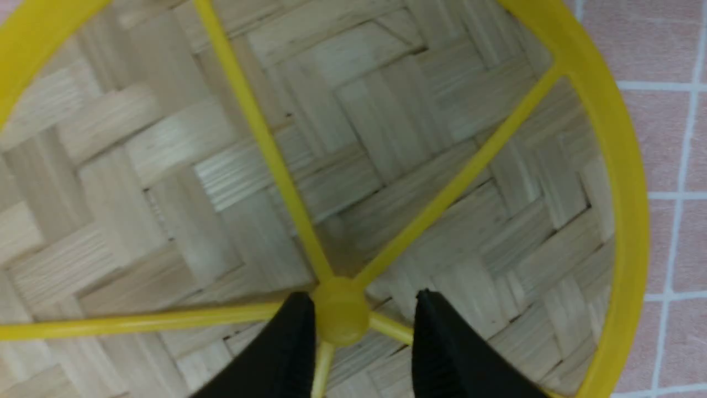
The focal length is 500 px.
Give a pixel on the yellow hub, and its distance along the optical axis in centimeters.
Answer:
(339, 313), 12.3 centimeters

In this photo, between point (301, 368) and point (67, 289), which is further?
point (67, 289)

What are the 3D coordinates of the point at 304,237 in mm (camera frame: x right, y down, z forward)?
(-14, 9, 135)

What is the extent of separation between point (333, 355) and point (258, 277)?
31 mm

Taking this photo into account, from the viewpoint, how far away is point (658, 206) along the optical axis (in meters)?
0.188

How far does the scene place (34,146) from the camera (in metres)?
0.131

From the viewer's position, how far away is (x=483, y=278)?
15.0 cm

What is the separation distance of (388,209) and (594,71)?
0.082 metres

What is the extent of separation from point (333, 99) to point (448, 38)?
0.126ft

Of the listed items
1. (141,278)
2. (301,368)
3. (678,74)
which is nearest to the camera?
(301,368)

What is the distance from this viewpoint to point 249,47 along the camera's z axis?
0.133 metres

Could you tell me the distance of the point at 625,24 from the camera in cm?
17.6

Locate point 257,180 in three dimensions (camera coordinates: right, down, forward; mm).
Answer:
(-27, -7, 135)

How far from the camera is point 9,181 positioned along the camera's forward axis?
5.18 inches

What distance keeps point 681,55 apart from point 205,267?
181 mm

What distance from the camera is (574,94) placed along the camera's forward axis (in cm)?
15.7

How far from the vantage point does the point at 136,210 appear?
0.132 meters

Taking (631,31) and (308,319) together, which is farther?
(631,31)
